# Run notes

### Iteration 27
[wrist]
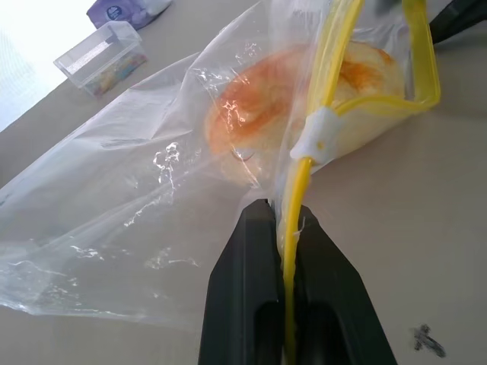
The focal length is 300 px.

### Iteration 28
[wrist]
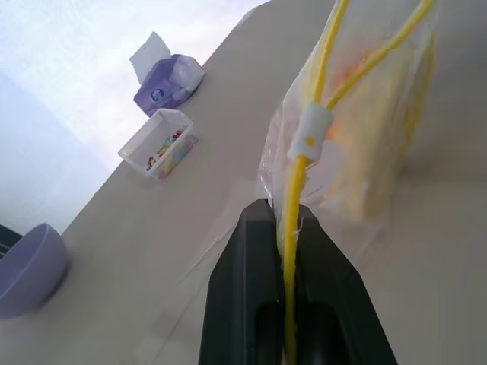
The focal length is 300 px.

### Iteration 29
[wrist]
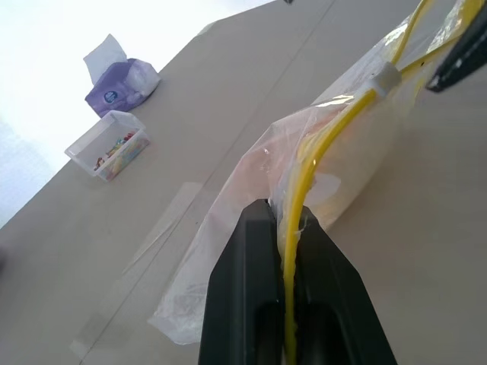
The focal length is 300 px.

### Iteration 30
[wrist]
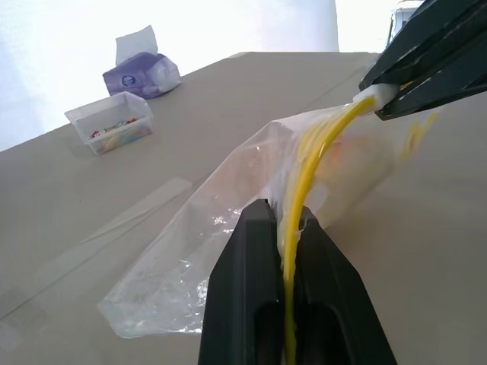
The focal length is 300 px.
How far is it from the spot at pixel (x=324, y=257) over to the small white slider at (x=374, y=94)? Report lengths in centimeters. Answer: The spot at pixel (x=324, y=257) and the small white slider at (x=374, y=94) sit about 4.7 cm from each other.
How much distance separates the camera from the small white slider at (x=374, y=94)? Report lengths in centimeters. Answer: The small white slider at (x=374, y=94) lies at roughly 8.1 cm from the camera.
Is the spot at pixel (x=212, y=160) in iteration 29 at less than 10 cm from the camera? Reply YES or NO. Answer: NO
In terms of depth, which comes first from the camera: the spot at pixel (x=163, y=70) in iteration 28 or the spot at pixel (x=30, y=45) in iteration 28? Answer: Weighing the spot at pixel (x=163, y=70) in iteration 28 against the spot at pixel (x=30, y=45) in iteration 28 for camera distance, the nearer is the spot at pixel (x=163, y=70) in iteration 28.
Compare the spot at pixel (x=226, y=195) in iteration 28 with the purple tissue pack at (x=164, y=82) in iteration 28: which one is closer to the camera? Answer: Between the spot at pixel (x=226, y=195) in iteration 28 and the purple tissue pack at (x=164, y=82) in iteration 28, the one more in the foreground is the spot at pixel (x=226, y=195) in iteration 28.
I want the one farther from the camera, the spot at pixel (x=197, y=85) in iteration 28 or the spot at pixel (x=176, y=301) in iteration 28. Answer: Of the spot at pixel (x=197, y=85) in iteration 28 and the spot at pixel (x=176, y=301) in iteration 28, the more distant from the viewpoint is the spot at pixel (x=197, y=85) in iteration 28.
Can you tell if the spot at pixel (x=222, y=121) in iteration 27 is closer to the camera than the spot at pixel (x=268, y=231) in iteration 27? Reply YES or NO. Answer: NO
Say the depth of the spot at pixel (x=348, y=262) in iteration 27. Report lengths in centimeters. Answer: The distance between the camera and the spot at pixel (x=348, y=262) in iteration 27 comes out to 6.3 cm.
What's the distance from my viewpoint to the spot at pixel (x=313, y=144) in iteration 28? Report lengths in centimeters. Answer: The camera sees the spot at pixel (x=313, y=144) in iteration 28 at a depth of 6.8 cm.
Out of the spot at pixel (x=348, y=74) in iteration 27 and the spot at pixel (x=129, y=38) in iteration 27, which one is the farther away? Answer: Out of the spot at pixel (x=348, y=74) in iteration 27 and the spot at pixel (x=129, y=38) in iteration 27, the one further from the camera is the spot at pixel (x=129, y=38) in iteration 27.
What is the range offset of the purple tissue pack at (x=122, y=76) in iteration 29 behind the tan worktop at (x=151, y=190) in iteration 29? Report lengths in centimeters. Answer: Taking the tan worktop at (x=151, y=190) in iteration 29 as the reference, the purple tissue pack at (x=122, y=76) in iteration 29 is farther away by 23.1 cm.
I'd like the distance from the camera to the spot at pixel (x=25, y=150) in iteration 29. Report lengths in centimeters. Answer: The camera sees the spot at pixel (x=25, y=150) in iteration 29 at a depth of 69.6 cm.
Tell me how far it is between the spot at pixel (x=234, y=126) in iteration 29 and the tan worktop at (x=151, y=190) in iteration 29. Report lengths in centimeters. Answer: The distance separating the spot at pixel (x=234, y=126) in iteration 29 and the tan worktop at (x=151, y=190) in iteration 29 is roughly 11.9 cm.
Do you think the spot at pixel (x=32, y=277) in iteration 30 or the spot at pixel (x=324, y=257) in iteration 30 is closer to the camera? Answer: Measured from the camera, the closer of the spot at pixel (x=32, y=277) in iteration 30 and the spot at pixel (x=324, y=257) in iteration 30 is the spot at pixel (x=324, y=257) in iteration 30.
